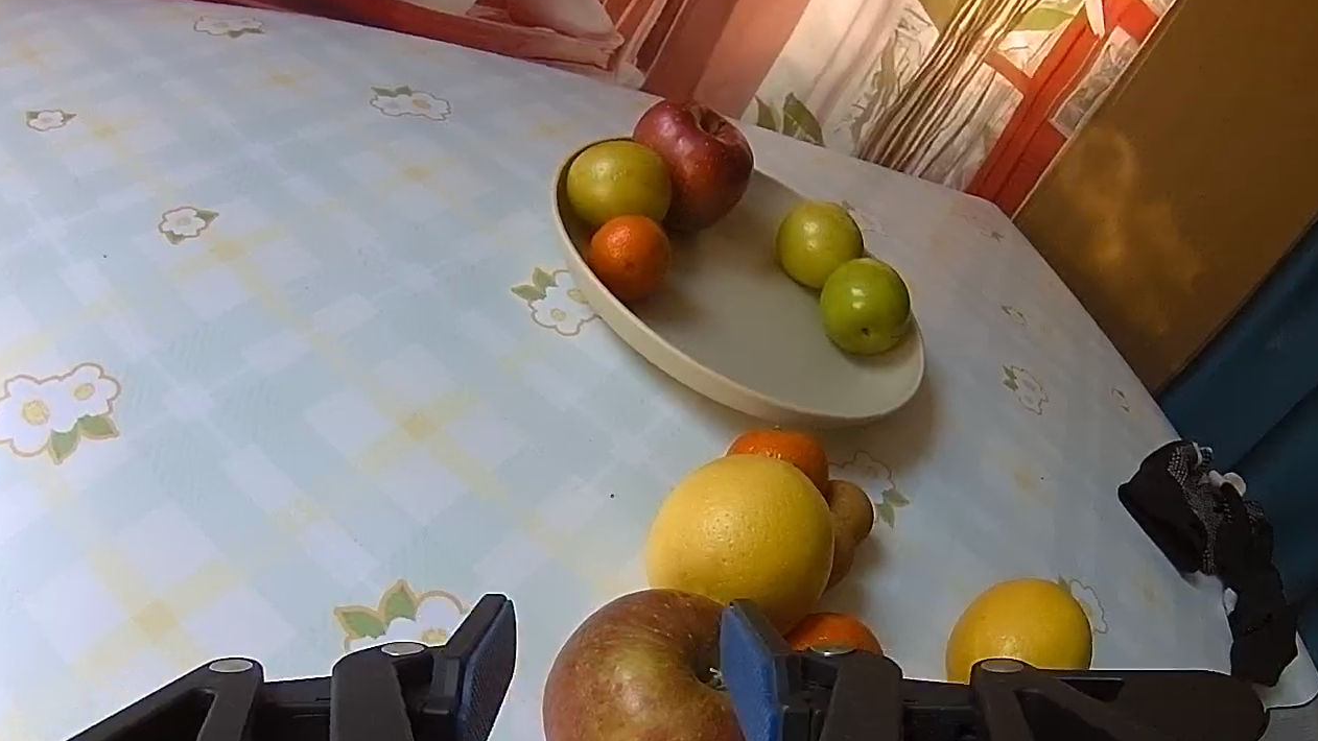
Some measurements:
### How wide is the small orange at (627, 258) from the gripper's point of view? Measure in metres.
Around 0.033 metres.

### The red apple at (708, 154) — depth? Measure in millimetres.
Around 349 millimetres.

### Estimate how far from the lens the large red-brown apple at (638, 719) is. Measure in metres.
Around 0.159 metres.

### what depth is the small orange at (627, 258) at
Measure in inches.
Around 12.2 inches.

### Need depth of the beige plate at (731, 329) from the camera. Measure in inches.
Around 13.8 inches.

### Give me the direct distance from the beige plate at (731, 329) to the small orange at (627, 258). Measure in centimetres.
Around 6.6 centimetres.

